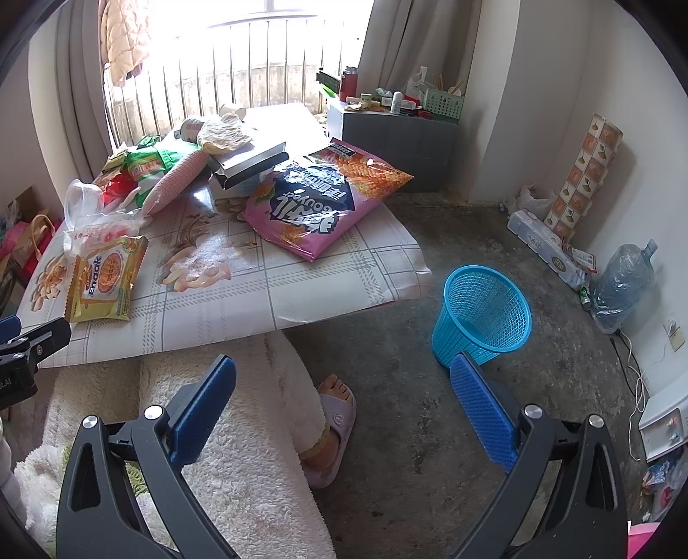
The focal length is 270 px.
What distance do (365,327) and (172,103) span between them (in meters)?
2.499

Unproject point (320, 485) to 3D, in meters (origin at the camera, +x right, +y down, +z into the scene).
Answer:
(-0.046, 0.449, 0.470)

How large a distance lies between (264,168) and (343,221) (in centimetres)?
11.2

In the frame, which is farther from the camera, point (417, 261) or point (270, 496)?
point (417, 261)

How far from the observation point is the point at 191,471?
14.3cm

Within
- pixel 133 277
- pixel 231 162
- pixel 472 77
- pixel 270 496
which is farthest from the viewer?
pixel 472 77

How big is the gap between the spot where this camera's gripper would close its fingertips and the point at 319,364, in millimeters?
599

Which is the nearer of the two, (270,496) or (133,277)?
(270,496)

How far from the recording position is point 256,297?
0.222 m

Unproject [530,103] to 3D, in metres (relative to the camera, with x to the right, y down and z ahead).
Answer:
(0.930, -0.892, 0.804)

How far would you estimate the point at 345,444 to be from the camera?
1.779ft

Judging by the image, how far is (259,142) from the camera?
28.8 centimetres

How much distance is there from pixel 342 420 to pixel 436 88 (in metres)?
1.397

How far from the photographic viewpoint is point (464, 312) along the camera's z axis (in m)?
0.752

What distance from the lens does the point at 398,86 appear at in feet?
3.530

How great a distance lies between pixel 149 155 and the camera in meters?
0.308

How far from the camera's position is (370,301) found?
223 mm

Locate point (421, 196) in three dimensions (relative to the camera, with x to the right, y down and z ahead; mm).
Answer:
(414, -459, 1272)

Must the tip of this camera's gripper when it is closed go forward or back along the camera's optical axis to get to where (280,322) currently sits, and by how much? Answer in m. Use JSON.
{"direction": "forward", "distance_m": 0.078}

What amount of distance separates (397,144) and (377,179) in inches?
36.44

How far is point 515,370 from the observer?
27.07 inches

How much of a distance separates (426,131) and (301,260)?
3.651ft

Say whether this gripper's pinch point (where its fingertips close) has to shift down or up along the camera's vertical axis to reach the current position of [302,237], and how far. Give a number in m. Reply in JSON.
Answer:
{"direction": "up", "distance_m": 0.082}

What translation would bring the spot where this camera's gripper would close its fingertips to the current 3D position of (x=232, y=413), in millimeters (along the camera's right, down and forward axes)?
(-90, 68, 57)

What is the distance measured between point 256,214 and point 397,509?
2.213ft

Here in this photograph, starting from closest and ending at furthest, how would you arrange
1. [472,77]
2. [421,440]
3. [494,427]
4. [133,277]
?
[494,427]
[133,277]
[421,440]
[472,77]

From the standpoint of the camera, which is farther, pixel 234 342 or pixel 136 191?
pixel 136 191
